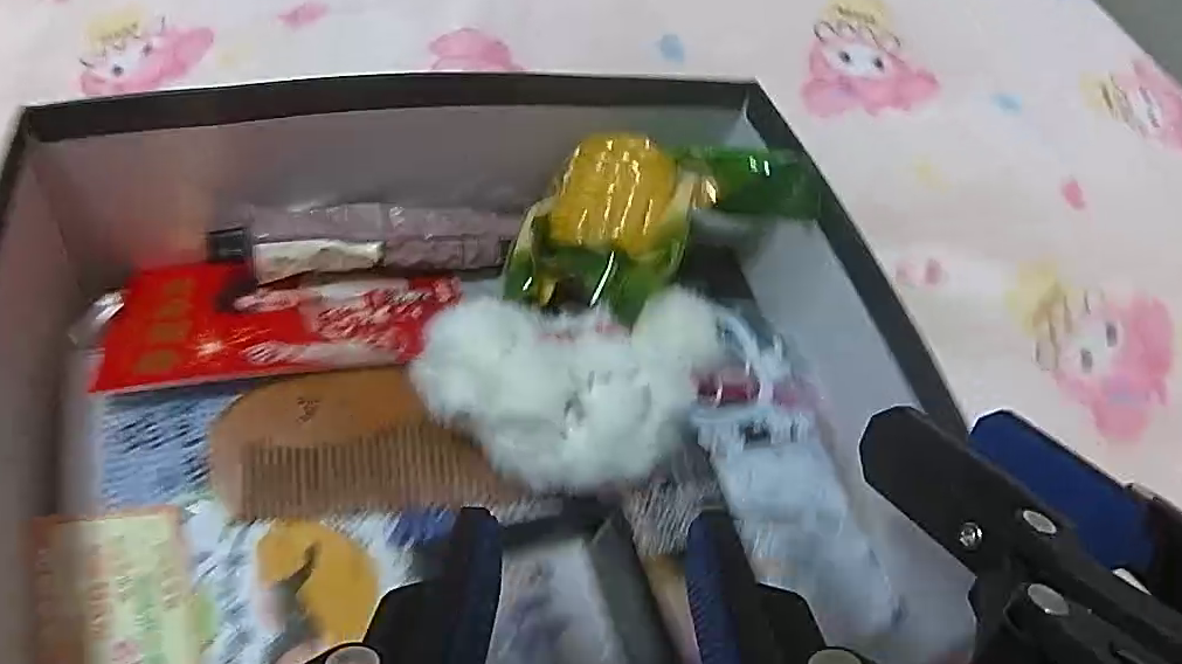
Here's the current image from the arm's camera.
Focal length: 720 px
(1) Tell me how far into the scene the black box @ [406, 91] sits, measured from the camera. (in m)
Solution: 0.23
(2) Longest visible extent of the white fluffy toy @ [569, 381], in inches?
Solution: 3
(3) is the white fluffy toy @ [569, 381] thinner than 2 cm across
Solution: no
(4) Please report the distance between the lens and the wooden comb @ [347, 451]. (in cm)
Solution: 21
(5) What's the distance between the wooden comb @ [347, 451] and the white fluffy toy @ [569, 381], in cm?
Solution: 7
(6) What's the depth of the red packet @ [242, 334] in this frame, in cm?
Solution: 23
